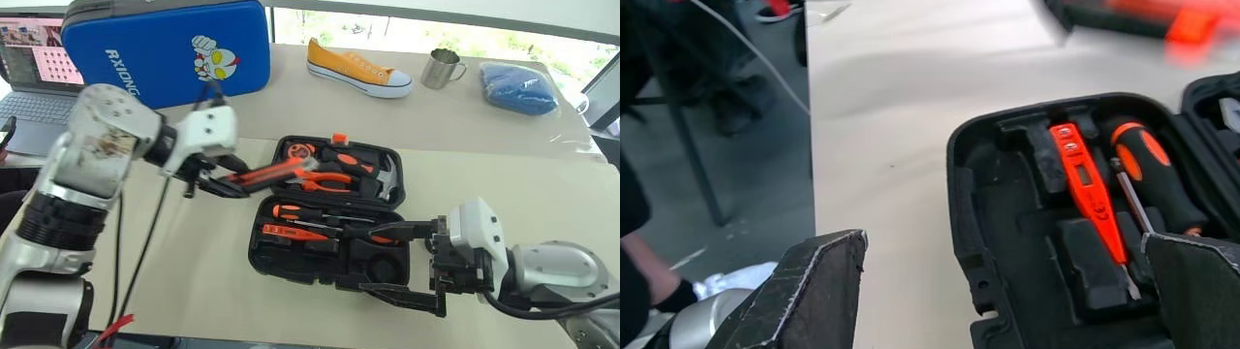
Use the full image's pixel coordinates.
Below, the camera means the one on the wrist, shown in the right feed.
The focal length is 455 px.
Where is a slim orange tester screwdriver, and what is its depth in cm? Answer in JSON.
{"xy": [1086, 190], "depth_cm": 24.0}
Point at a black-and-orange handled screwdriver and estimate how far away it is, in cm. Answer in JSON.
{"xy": [1156, 180], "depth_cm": 24.0}
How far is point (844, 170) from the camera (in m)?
0.30
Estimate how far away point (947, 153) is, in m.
0.25
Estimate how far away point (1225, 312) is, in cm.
7.2
